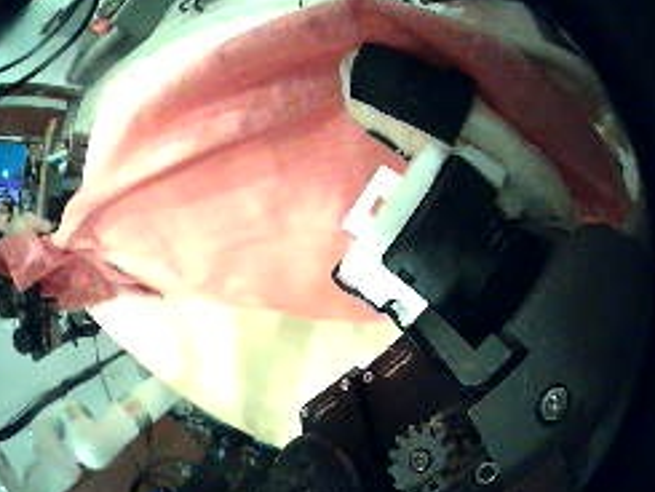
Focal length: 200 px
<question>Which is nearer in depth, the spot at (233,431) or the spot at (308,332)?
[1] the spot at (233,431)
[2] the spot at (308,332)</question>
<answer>2</answer>
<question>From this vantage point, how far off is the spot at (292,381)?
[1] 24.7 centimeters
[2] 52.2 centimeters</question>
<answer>1</answer>
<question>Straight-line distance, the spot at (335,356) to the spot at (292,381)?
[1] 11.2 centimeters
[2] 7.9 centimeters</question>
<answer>2</answer>
